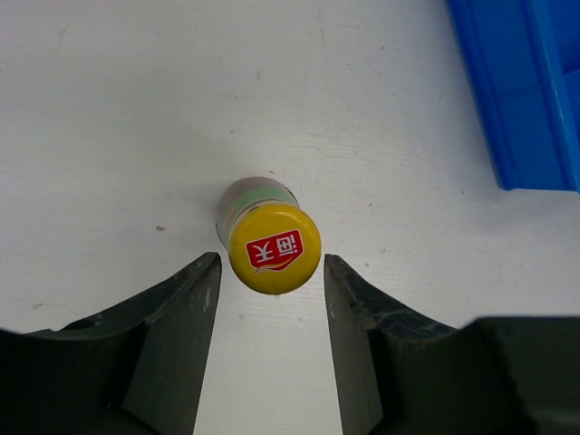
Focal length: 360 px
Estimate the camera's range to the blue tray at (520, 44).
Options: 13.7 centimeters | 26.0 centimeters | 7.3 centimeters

26.0 centimeters

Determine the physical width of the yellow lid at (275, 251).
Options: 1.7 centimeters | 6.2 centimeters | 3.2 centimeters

3.2 centimeters

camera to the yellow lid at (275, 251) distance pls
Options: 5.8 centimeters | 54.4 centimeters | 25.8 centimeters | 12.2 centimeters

12.2 centimeters

